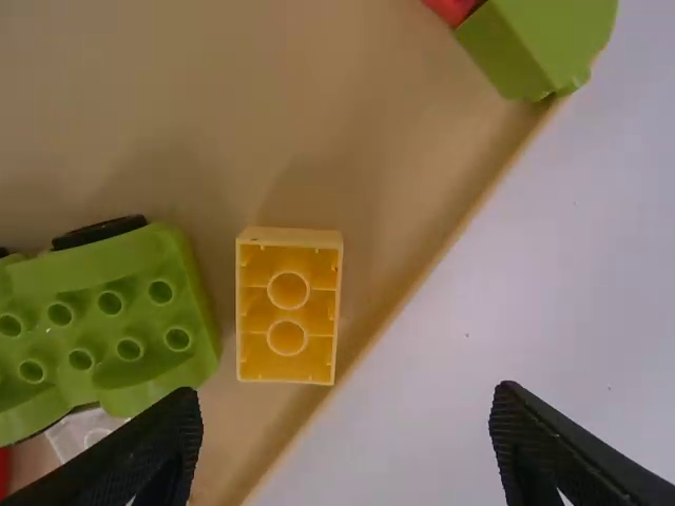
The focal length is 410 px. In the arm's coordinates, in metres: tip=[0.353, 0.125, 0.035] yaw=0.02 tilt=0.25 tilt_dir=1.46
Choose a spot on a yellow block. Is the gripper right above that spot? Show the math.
Yellow block: pixel (287, 306)
Going straight down, the gripper lands at: (344, 334)
Gap right in the picture ≈ -0.018 m
Gap up in the picture ≈ 0.011 m
Picture right, in the arm's axes = (cos(yaw), sin(yaw)) = (cos(0.02), sin(0.02)) = (1.000, 0.020)
Picture up, in the arm's axes = (-sin(yaw), cos(yaw)) = (-0.020, 1.000)
Move = gap right · picture right + gap up · picture up = -0.018 · (1.000, 0.020) + 0.011 · (-0.020, 1.000) = (-0.018, 0.011) m
Goal = tip + move = (0.353, 0.125) + (-0.018, 0.011) = (0.335, 0.136) m
Distance to move = √((-0.018)² + 0.011²) = 0.021 m
Lined up (within 0.02 m)? 0.021 ≥ 0.02, so no
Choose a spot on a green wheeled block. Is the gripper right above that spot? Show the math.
Green wheeled block: pixel (111, 317)
Going straight down, the gripper lands at: (344, 334)
Gap right in the picture ≈ -0.074 m
Gap up in the picture ≈ 0.008 m
Picture right, in the arm's axes = (cos(yaw), sin(yaw)) = (cos(0.02), sin(0.02)) = (1.000, 0.020)
Picture up, in the arm's axes = (-sin(yaw), cos(yaw)) = (-0.020, 1.000)
Move = gap right · picture right + gap up · picture up = -0.074 · (1.000, 0.020) + 0.008 · (-0.020, 1.000) = (-0.074, 0.007) m
Goal = tip + move = (0.353, 0.125) + (-0.074, 0.007) = (0.279, 0.132) m
Distance to move = √((-0.074)² + 0.007²) = 0.074 m
Lined up (within 0.02 m)? 0.074 ≥ 0.02, so no
